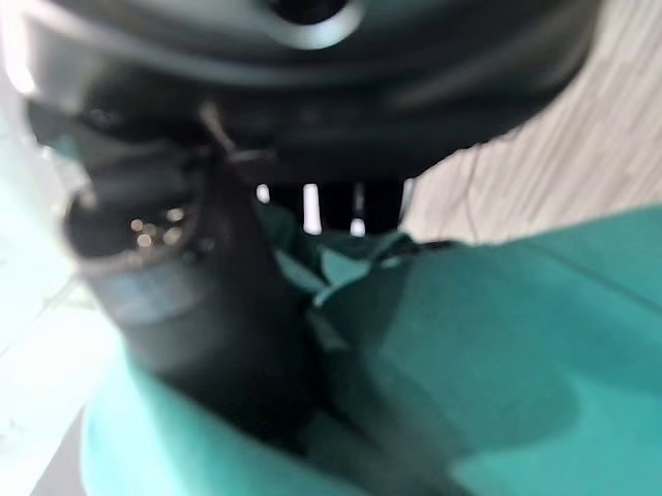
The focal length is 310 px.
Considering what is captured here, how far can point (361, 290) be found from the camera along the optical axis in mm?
73

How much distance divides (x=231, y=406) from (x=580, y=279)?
80mm

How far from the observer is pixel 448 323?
0.212 feet

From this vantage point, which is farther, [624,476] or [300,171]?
[300,171]

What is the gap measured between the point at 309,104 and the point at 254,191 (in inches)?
0.96

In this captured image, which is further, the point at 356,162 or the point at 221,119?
the point at 356,162

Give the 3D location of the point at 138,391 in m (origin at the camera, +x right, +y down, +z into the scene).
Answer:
(-0.037, 0.026, 0.061)

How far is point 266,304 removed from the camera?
0.063 m

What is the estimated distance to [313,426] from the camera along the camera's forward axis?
66mm

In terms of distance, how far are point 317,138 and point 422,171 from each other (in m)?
0.028

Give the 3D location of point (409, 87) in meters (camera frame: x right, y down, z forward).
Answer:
(0.016, -0.035, 0.064)

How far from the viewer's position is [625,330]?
0.206 feet

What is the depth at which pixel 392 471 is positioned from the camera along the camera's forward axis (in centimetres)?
5.6

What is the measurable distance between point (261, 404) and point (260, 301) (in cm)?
2.3

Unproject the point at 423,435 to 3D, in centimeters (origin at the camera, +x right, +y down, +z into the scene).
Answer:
(1.7, 3.2, 5.6)

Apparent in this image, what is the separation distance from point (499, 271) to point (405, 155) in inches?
1.32

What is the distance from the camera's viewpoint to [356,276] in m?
0.079

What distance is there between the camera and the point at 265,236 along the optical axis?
67mm

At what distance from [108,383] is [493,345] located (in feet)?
0.256

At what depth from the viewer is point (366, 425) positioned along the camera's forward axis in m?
0.061
